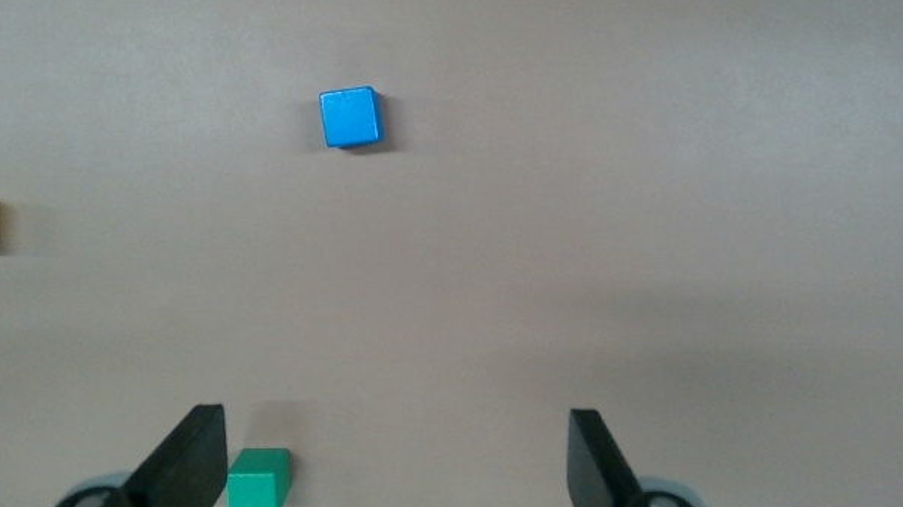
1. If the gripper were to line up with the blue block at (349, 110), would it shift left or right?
Going by the photo, left.
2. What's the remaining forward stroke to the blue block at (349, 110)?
385 millimetres.
